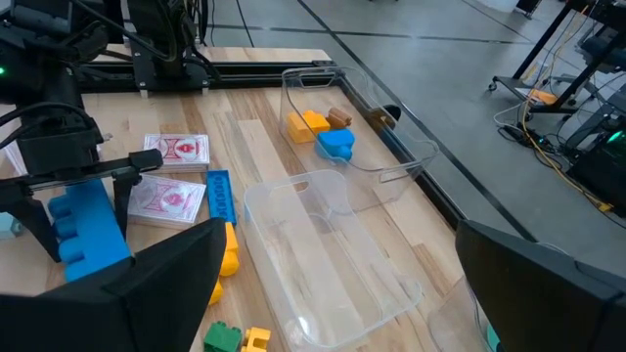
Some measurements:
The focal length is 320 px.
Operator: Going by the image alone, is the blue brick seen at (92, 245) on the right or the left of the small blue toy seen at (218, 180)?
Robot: left
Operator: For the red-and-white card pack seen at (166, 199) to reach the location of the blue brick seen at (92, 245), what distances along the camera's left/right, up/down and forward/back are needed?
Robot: left 0.045 metres, down 0.044 metres and back 0.076 metres
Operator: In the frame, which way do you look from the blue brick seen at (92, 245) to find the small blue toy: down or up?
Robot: up
